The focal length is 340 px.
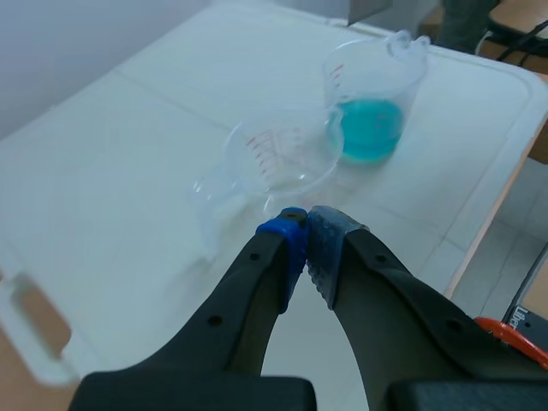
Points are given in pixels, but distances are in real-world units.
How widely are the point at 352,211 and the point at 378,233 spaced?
34 mm

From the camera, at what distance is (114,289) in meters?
0.316

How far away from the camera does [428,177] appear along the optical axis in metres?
0.343

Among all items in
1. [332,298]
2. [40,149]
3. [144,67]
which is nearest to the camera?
[332,298]

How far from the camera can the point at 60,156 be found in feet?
1.422

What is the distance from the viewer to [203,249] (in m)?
0.330

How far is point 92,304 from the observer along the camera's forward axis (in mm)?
310

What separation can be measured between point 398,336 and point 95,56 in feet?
2.468

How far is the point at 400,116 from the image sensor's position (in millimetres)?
337

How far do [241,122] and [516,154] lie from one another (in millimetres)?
310

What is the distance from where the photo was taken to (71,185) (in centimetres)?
40.2

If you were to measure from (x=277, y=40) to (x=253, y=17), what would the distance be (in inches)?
3.71

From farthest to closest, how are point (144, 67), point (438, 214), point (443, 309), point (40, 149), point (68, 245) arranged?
point (144, 67) > point (40, 149) > point (68, 245) > point (438, 214) > point (443, 309)

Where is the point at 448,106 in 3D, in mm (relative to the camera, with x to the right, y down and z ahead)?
(203, -126, 397)

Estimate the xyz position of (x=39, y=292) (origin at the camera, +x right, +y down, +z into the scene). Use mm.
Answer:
(-233, 79, 328)

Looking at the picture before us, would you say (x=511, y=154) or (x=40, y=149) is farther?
(x=40, y=149)

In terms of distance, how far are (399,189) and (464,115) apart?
0.137 metres

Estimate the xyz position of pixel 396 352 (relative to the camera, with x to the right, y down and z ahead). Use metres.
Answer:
(0.027, 0.032, 0.077)

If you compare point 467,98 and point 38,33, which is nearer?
point 467,98

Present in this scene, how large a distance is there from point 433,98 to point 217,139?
26.8 centimetres

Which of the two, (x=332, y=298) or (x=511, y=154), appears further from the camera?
(x=511, y=154)

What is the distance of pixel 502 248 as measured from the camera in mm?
1159

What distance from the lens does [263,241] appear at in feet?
0.345
